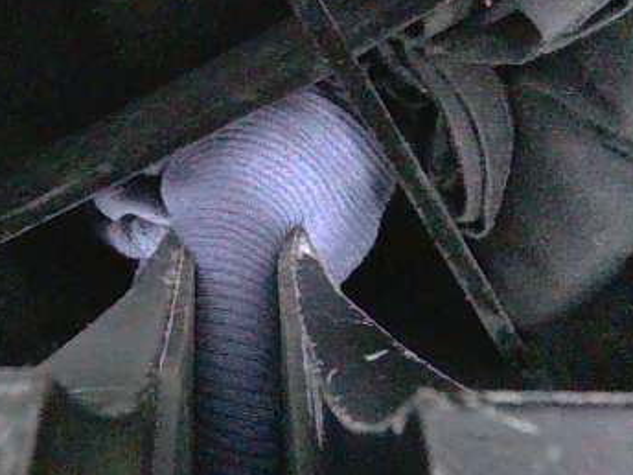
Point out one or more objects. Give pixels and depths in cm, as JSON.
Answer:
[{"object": "underwear", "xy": [256, 203], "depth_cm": 13.1}]

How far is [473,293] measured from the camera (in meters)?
0.15

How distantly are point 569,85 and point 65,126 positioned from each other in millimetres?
122

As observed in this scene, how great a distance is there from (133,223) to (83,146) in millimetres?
21

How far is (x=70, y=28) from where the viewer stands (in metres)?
0.17

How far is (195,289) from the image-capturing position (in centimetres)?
12.0

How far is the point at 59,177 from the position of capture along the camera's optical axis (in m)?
0.14

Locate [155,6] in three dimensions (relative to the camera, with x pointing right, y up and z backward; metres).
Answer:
(-0.040, 0.057, -0.170)

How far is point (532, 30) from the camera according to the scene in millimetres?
121

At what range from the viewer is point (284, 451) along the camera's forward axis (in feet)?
0.36

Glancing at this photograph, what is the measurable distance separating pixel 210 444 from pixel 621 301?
0.290 feet

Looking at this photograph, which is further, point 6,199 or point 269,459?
point 6,199

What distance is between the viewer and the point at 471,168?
14.7 centimetres

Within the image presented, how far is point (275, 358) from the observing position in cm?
11.9

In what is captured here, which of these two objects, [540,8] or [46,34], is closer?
[540,8]

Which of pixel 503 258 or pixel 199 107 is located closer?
pixel 199 107

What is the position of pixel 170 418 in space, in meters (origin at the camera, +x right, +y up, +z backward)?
(-0.014, -0.017, -0.069)
